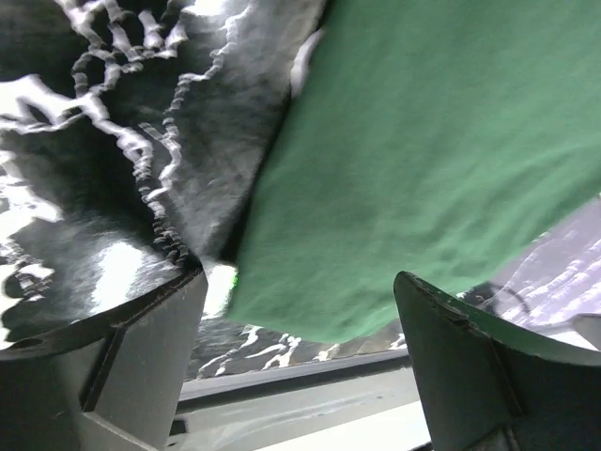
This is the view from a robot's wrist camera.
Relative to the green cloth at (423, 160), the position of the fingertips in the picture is lower.
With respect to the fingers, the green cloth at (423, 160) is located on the right.
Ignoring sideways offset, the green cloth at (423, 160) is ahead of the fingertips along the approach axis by 3.6cm.
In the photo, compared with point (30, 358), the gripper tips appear higher.
